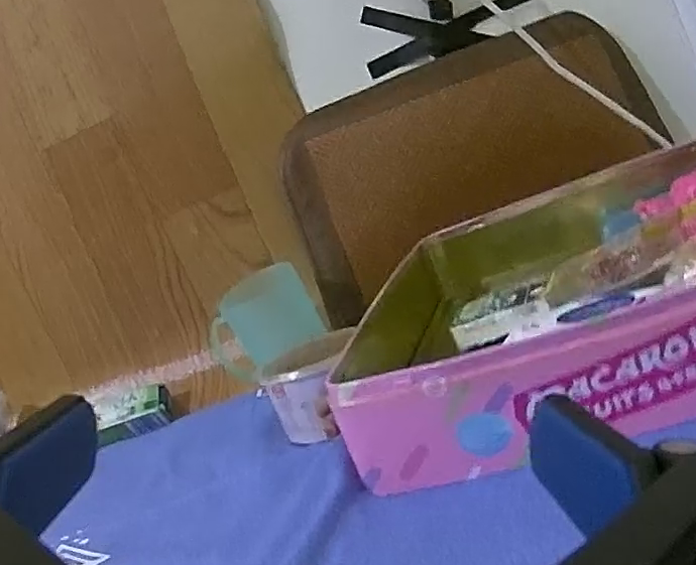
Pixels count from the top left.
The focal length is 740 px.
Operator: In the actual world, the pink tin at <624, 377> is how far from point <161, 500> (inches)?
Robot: About 12.9 inches, straight-line.
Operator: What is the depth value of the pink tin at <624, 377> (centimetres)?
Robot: Its depth is about 32.5 centimetres.
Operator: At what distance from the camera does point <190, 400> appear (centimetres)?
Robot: Close to 73.8 centimetres.
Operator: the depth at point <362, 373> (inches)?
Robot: 17.1 inches or so.
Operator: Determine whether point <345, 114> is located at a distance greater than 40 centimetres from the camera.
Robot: yes
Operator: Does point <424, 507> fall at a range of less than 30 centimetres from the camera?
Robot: no
